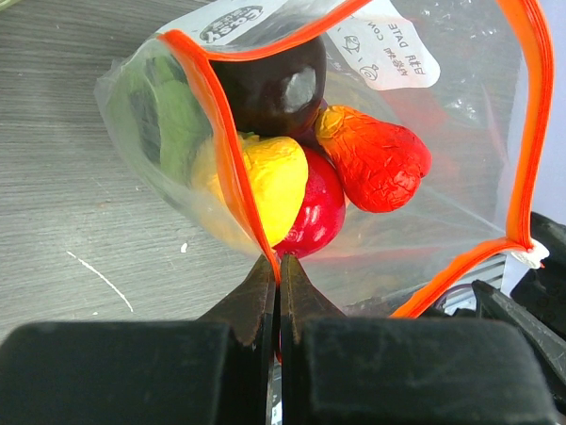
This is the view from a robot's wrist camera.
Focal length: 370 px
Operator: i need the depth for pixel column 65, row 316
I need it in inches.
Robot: Approx. 12 in.
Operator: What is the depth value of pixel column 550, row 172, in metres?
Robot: Approx. 0.64 m.
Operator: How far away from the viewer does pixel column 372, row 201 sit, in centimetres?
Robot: Approx. 23 cm.
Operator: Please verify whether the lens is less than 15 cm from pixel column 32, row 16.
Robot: No.
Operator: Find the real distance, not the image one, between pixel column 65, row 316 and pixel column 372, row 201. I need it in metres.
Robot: Approx. 0.26 m.
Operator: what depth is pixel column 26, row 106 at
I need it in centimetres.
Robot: Approx. 26 cm.
